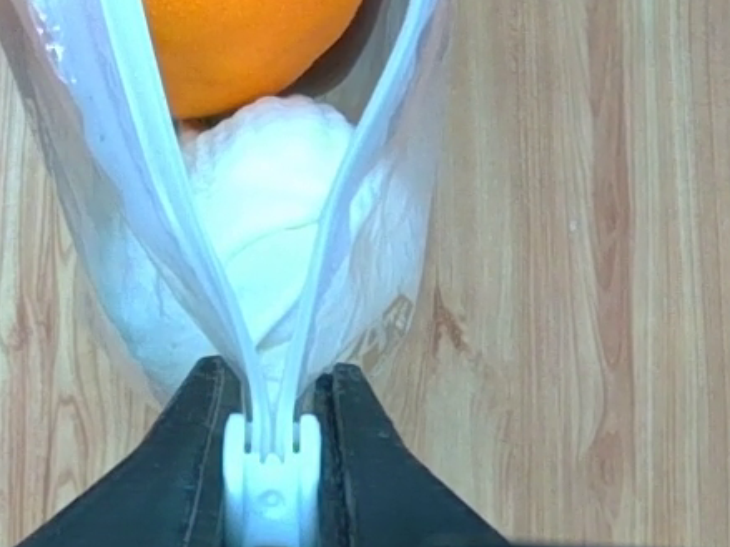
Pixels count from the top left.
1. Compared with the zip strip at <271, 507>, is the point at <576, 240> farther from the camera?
yep
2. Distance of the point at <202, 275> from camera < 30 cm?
yep
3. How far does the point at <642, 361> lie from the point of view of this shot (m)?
about 0.395 m
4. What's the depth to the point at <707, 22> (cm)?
about 41.5 cm
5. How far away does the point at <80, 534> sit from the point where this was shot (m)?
about 0.087 m
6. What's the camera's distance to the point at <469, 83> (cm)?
about 38.8 cm
